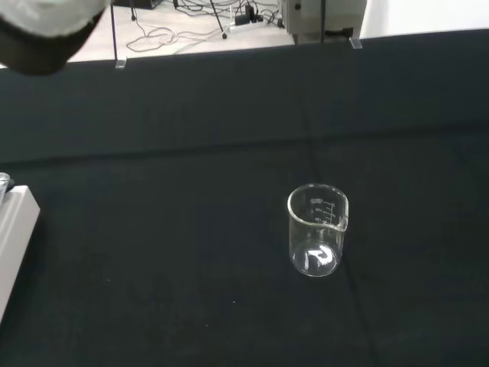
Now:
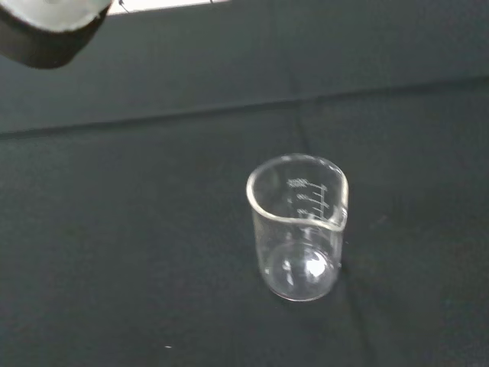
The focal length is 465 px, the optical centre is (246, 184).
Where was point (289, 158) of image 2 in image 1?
[313, 185]
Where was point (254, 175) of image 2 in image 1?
[291, 194]
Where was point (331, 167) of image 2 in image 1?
[338, 192]
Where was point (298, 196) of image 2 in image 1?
[316, 209]
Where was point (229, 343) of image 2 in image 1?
[271, 300]
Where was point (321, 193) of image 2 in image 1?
[331, 208]
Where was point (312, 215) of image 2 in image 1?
[324, 222]
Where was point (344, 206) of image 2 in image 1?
[346, 216]
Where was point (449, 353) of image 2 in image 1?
[407, 309]
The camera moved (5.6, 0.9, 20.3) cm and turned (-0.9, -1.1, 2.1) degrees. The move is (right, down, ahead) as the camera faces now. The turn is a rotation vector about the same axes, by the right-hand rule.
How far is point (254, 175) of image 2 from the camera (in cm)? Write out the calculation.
Match in image 1: (291, 194)
Lens distortion: small
Without the rotation = (291, 194) rotated by (0.9, 1.1, -2.1) degrees = (300, 185)
Disparity in x = 300 - 254 = 46 px
Pixels from centre = 300 - 246 = 54 px
Depth = (focal length * move right - pixels from centre * move ahead) / disparity = (465 * 5.6 - 54 * 20.3) / 46 = (2604 - 1096.2) / 46 = 1507.8 / 46 = 32.8 cm
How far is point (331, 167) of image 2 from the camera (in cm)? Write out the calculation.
Match in image 1: (338, 192)
Lens distortion: small
Without the rotation = (338, 192) rotated by (0.9, 1.1, -2.1) degrees = (347, 181)
Disparity in x = 347 - 331 = 16 px
Pixels from centre = 347 - 246 = 101 px
Depth = (focal length * move right - pixels from centre * move ahead) / disparity = (465 * 5.6 - 101 * 20.3) / 16 = (2604 - 2050.3) / 16 = 553.7 / 16 = 34.6 cm
